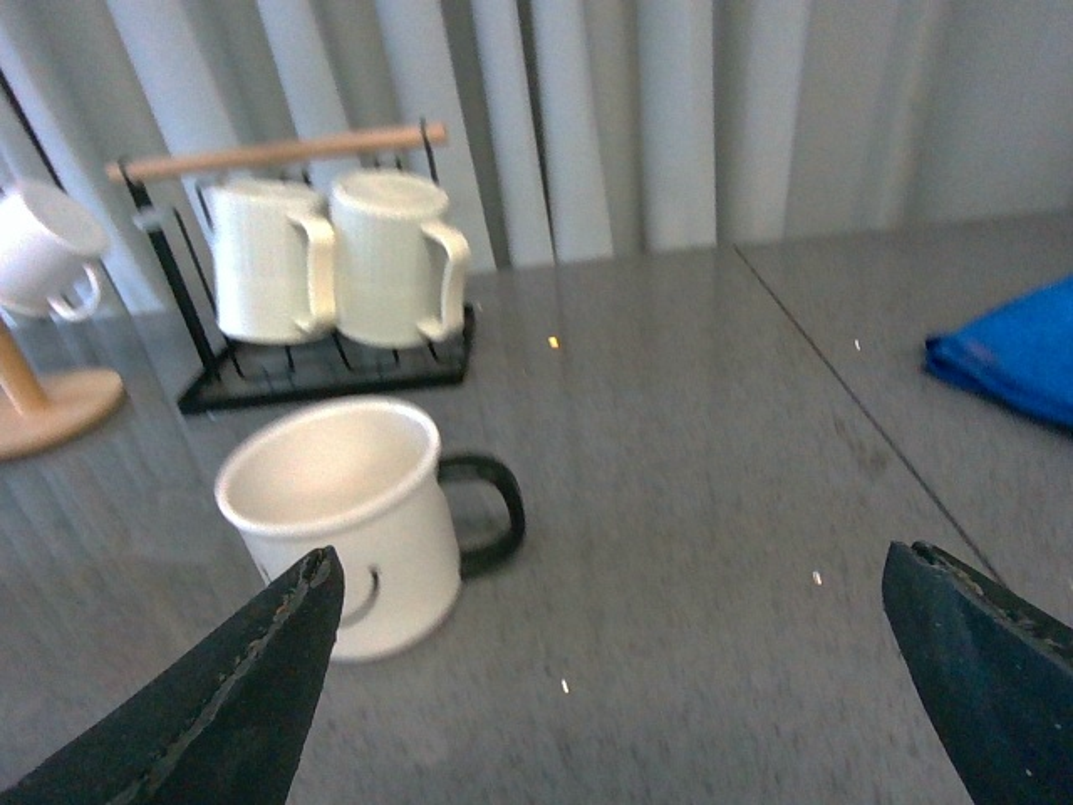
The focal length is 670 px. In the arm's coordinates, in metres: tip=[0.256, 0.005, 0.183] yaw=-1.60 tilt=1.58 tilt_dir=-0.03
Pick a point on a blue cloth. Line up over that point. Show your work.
Blue cloth: at (1015, 356)
Where the gripper would land: below the image
Offset right in the image ≈ 0.276 m
Offset up in the image ≈ 0.305 m
Image right, in the arm's axes = (cos(yaw), sin(yaw)) = (cos(-1.60), sin(-1.60)) = (-0.029, -1.000)
Image up, in the arm's axes = (-sin(yaw), cos(yaw)) = (1.000, -0.029)
Move = offset right × image right + offset up × image up = 0.276 × (-0.029, -1.000) + 0.305 × (1.000, -0.029) = (0.297, -0.285) m
Target = tip + move = (0.256, 0.005) + (0.297, -0.285) = (0.553, -0.280) m
Length of the move = √(0.297² + (-0.285)²) = 0.412 m
Lined up to begin with (within 0.02 m)? 0.412 ≥ 0.02, so no
